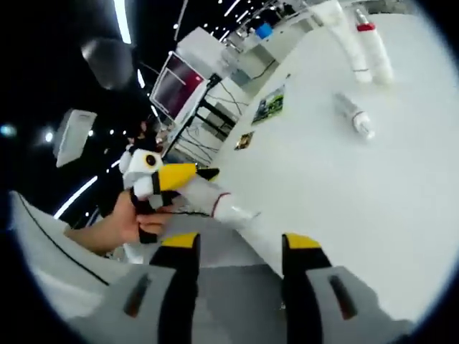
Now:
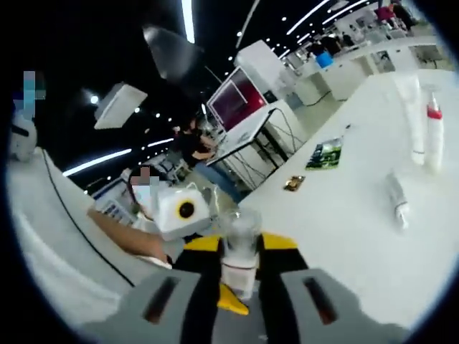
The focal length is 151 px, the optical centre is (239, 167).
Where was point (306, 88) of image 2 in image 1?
[250, 62]
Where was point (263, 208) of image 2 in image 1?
[222, 175]
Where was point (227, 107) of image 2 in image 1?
[170, 96]
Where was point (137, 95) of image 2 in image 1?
[87, 118]
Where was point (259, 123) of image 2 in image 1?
[199, 97]
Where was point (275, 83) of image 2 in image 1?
[217, 64]
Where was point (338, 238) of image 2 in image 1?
[301, 172]
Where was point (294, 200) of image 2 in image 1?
[247, 154]
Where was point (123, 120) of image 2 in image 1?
[81, 148]
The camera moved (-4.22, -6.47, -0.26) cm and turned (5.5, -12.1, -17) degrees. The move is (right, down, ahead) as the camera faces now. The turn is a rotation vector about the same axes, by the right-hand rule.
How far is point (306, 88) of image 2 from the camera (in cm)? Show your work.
Same point in image 1: (250, 62)
Lens distortion: too large to triangulate
Depth: about 309.0 cm
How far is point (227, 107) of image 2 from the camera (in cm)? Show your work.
Same point in image 1: (170, 96)
Lens distortion: too large to triangulate
Depth: about 76.3 cm
